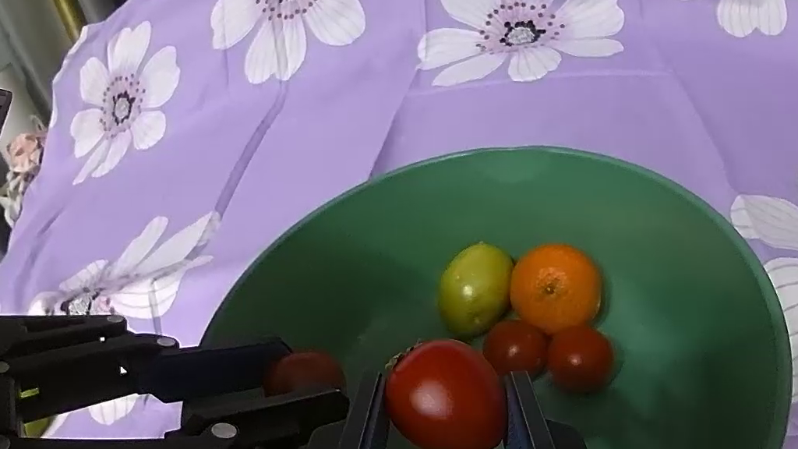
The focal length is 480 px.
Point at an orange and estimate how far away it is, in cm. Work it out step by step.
Position in the image: (557, 284)
Edge pixels: (511, 301), (600, 273)
Apparent size = √((600 - 511)² + (301 - 273)²) = 93 px
Real size ≈ 4.2 cm
Distance = focal length · real size / apparent size = 480 · 4.2 / 93 = 21.7 cm
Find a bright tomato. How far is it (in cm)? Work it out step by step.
Position in the image: (445, 397)
Edge pixels: (386, 398), (503, 398)
Apparent size = 503 - 386 = 117 px
Real size ≈ 2.7 cm
Distance = focal length · real size / apparent size = 480 · 2.7 / 117 = 11.1 cm
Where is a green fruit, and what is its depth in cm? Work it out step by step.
Position in the image: (475, 277)
Edge pixels: (439, 287), (508, 293)
Apparent size = √((508 - 439)² + (293 - 287)²) = 69 px
Real size ≈ 3.4 cm
Distance = focal length · real size / apparent size = 480 · 3.4 / 69 = 23.7 cm
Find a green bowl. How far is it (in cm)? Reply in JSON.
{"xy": [691, 415], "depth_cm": 16.6}
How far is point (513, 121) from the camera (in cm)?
37.2
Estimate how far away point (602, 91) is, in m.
0.38
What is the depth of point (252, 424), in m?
0.12
